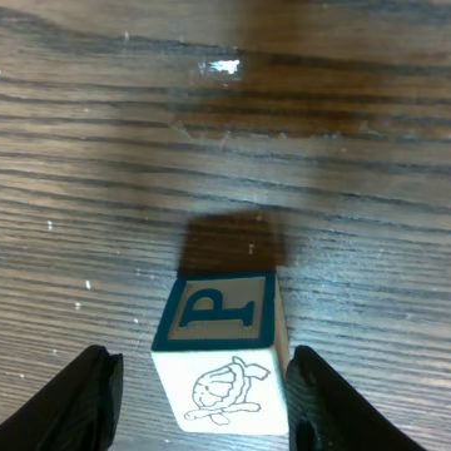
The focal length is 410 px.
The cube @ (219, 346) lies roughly 1.0 cm from the fingertips.
